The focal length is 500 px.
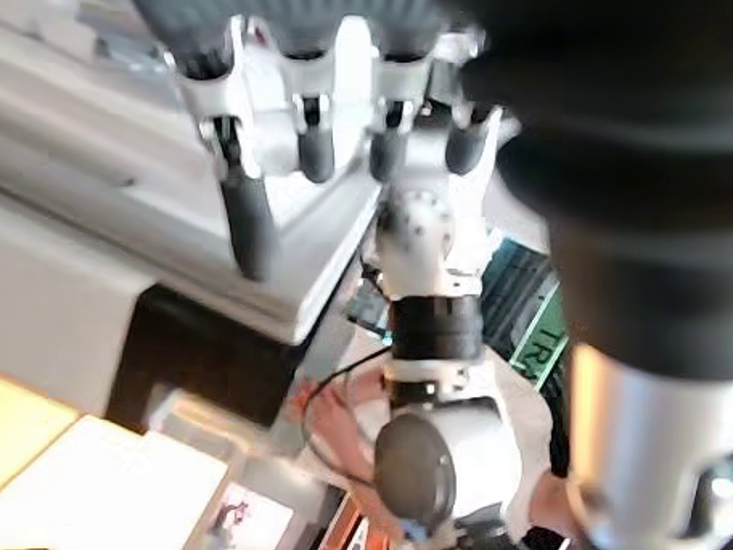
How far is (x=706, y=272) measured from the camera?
0.227ft

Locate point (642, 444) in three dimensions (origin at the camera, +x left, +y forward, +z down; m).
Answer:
(-0.058, 0.104, 0.036)

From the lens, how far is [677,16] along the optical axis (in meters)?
0.051

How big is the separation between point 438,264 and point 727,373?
0.245 meters

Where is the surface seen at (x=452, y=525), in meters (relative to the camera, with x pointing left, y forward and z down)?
(-0.055, 0.307, 0.159)

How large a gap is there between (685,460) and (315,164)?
0.141 meters

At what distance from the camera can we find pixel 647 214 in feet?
0.216

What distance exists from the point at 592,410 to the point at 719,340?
0.035 meters

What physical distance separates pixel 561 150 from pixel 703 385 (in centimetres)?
5.1

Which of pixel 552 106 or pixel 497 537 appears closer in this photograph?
pixel 552 106

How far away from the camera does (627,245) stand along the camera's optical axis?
0.230 ft

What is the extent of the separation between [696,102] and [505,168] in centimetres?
2.7

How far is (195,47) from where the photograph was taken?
0.100 metres

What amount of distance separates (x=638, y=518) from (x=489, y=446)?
0.638ft

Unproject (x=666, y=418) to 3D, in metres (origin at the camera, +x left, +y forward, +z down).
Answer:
(-0.059, 0.097, 0.028)

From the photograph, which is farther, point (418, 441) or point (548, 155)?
point (418, 441)

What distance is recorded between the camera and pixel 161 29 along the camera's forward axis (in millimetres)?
92

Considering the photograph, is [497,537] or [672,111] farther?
[497,537]

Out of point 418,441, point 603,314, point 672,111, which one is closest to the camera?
point 672,111

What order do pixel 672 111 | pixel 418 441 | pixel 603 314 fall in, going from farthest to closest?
pixel 418 441 → pixel 603 314 → pixel 672 111

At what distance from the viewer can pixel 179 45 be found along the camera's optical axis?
0.323 ft

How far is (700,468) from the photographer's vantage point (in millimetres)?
105

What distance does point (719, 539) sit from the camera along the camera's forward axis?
0.426ft
